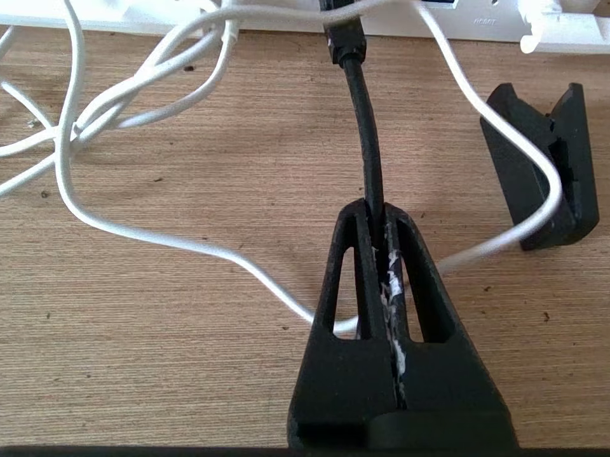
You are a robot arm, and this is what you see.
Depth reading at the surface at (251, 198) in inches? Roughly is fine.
approx. 6 in
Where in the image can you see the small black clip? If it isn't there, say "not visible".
(519, 175)
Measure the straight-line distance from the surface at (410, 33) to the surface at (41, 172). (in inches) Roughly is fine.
approx. 6 in
